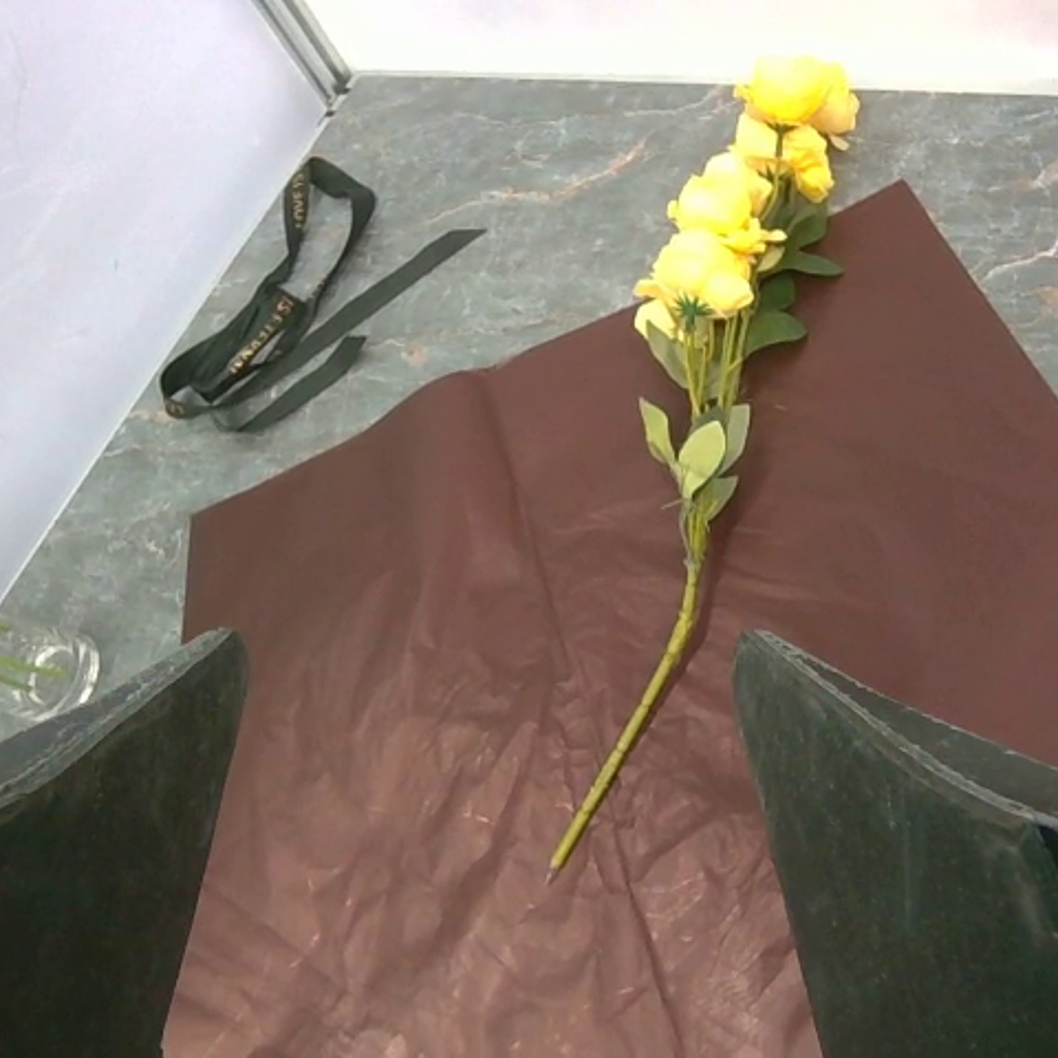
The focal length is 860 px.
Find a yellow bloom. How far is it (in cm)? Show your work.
Position in the image: (695, 270)
Opposite edges: (690, 301), (717, 238)
Span in the image = √((717 − 690)² + (301 − 238)²) = 69 px
True span ≈ 3.6 cm
Depth = focal length × true span / span in the image = 860 × 3.6 / 69 = 44.9 cm
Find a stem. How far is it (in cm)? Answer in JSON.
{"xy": [682, 633], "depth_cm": 43.1}
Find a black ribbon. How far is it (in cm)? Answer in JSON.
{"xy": [270, 340], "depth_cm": 68.2}
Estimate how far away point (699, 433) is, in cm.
44.2
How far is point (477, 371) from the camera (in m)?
0.582
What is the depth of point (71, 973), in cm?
8.9
